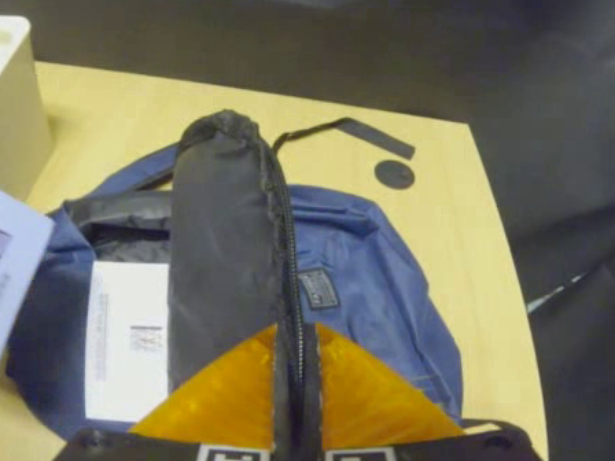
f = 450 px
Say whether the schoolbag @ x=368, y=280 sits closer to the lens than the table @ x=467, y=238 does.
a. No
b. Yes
b.
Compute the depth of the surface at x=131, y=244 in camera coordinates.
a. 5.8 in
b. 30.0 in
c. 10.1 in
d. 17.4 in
d.
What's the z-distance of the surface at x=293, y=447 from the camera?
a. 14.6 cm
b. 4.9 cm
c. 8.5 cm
c.
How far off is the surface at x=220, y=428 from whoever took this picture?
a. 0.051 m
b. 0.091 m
b.
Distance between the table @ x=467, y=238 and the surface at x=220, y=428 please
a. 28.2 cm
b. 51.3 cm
b.
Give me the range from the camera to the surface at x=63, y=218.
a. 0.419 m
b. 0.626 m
a.
